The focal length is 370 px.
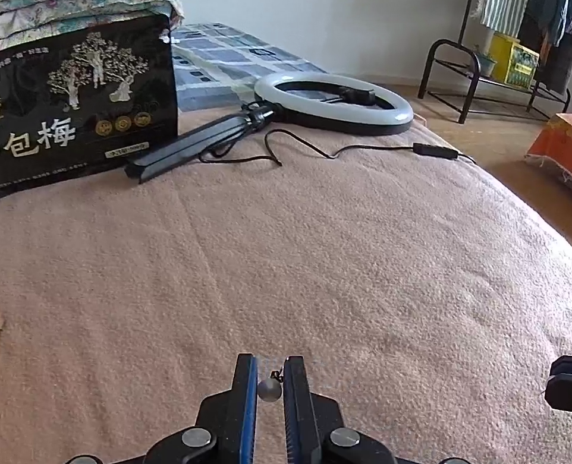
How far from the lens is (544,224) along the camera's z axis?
38.8cm

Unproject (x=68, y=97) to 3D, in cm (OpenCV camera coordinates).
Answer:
(-20.4, -13.6, 29.1)

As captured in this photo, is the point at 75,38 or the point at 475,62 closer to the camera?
the point at 75,38

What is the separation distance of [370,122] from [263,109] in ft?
0.46

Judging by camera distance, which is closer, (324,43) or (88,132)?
(88,132)

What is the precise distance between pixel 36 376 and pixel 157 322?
0.09 m

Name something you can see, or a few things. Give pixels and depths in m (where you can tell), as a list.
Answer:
- ring light (335,101)
- black snack bag (63,113): 0.294 m

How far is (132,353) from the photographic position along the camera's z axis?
197 millimetres

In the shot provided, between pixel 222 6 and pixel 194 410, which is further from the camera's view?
pixel 222 6

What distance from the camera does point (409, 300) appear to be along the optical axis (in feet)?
0.85

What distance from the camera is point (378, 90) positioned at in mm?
614

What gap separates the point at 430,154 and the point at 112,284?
419 mm

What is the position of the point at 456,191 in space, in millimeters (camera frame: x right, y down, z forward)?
(201, -52, 400)

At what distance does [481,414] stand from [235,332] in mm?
169

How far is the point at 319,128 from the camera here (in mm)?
475

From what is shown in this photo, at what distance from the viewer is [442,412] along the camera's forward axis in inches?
7.42

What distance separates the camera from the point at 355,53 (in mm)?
1762

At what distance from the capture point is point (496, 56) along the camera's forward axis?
1682 mm
